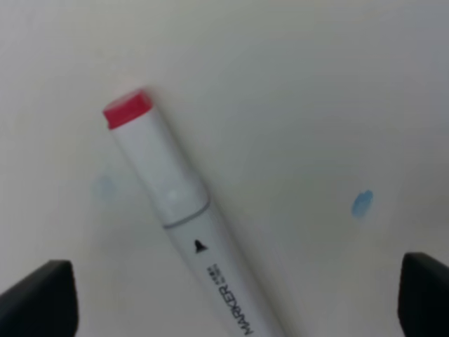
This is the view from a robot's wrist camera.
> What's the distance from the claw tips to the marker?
28 millimeters
